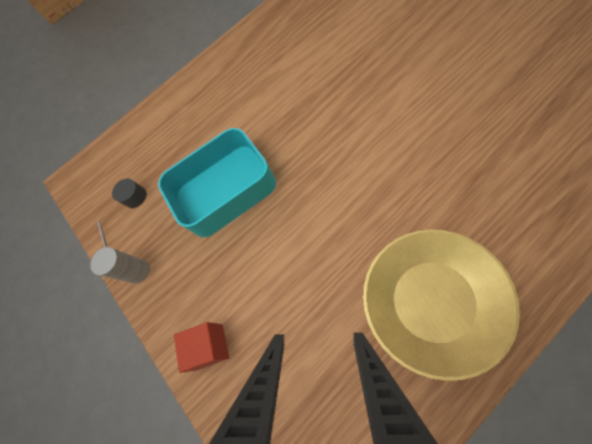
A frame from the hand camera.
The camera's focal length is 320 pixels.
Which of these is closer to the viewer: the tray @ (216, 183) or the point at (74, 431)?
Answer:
The tray @ (216, 183)
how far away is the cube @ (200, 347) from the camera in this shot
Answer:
Approx. 348 mm
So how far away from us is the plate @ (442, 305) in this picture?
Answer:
Approx. 341 mm
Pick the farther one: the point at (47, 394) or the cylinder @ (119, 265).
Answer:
The point at (47, 394)
